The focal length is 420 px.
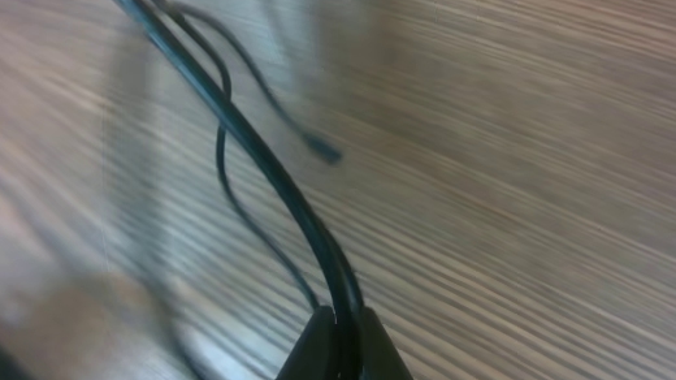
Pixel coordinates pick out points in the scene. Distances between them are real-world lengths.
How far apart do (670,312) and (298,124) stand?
20.7 centimetres

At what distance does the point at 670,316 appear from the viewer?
0.603ft

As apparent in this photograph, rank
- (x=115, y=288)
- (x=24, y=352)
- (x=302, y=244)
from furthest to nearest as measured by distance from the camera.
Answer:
(x=24, y=352) → (x=115, y=288) → (x=302, y=244)

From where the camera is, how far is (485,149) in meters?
0.214

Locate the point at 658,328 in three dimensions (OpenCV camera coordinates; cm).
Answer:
(14.3, 6.2, 18.5)

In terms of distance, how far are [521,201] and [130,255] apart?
0.838 feet

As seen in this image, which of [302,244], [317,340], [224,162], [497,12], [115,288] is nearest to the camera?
[317,340]

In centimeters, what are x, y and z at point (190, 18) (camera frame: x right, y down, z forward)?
(-10.2, -11.8, 28.6)

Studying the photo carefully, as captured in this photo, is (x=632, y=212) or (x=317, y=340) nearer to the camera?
(x=317, y=340)

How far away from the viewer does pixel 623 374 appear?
190 millimetres

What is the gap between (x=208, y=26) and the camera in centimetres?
28.0

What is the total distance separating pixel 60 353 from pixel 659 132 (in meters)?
0.404

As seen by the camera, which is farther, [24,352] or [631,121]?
[24,352]

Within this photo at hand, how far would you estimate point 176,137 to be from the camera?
11.29 inches

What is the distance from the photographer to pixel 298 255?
25.0 cm

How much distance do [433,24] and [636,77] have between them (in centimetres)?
10.2

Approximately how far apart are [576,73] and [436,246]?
11.0 centimetres

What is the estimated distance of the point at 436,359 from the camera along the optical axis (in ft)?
0.721

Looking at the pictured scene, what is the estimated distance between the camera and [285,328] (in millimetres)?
252

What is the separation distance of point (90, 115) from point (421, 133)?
0.250 m

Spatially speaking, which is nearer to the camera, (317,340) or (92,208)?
(317,340)

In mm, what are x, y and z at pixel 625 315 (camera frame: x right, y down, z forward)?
(131, 57, 190)

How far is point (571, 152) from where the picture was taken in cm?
20.0
